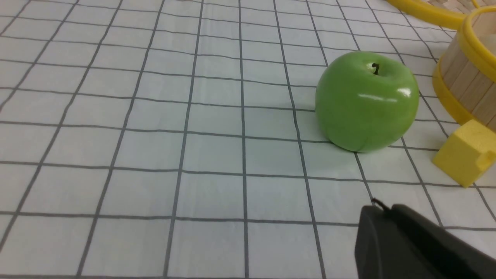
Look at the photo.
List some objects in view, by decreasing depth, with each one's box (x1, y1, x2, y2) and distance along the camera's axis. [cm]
yellow-rimmed basket: [432, 6, 496, 132]; 33.8 cm
yellow block: [432, 120, 496, 188]; 27.1 cm
green apple: [315, 51, 419, 152]; 25.1 cm

